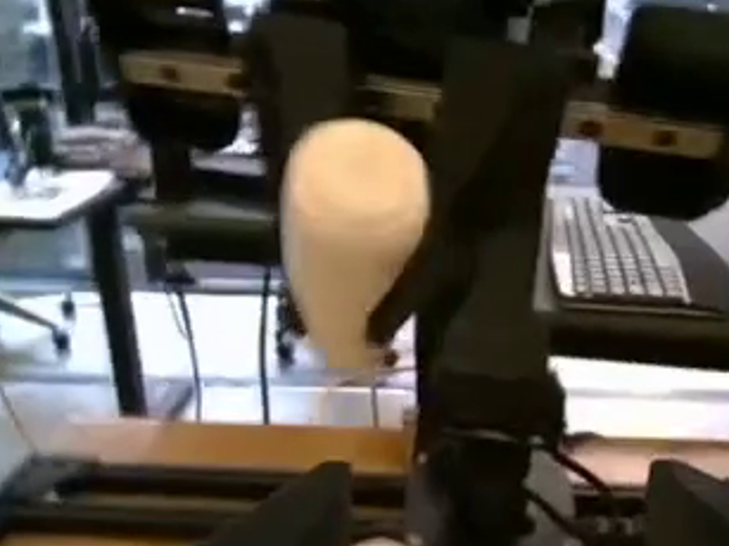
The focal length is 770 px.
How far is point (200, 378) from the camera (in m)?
2.586
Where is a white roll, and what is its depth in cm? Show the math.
Position in the image: (359, 179)
Endpoints: (284, 227), (405, 261)
Size in pixels = √((405 − 284)² + (261 − 227)²) = 126 px
True size ≈ 2.8 cm
Depth = focal length × true size / size in pixels = 770 × 2.8 / 126 = 17.1 cm
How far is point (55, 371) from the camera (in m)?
2.629
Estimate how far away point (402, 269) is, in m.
0.175
